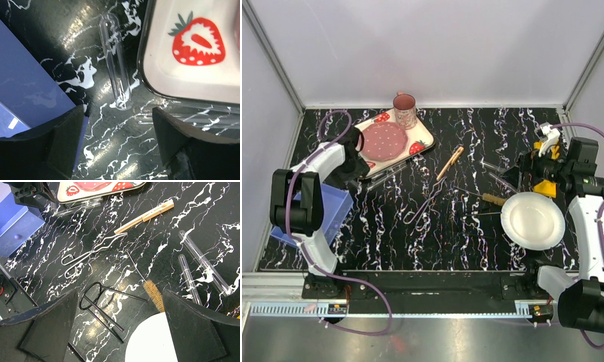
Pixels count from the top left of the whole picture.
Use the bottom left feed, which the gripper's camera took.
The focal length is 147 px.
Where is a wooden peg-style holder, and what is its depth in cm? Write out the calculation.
Position in the image: (146, 216)
Edges: (114, 232), (173, 202)
Size in pixels = √((173 - 114)² + (232 - 202)²) = 66 px
Actual size ≈ 17.7 cm
Distance = focal length × actual size / size in pixels = 147 × 17.7 / 66 = 39.4 cm
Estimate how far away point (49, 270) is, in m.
0.498
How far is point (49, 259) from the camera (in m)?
0.510
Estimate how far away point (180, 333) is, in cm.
10.4
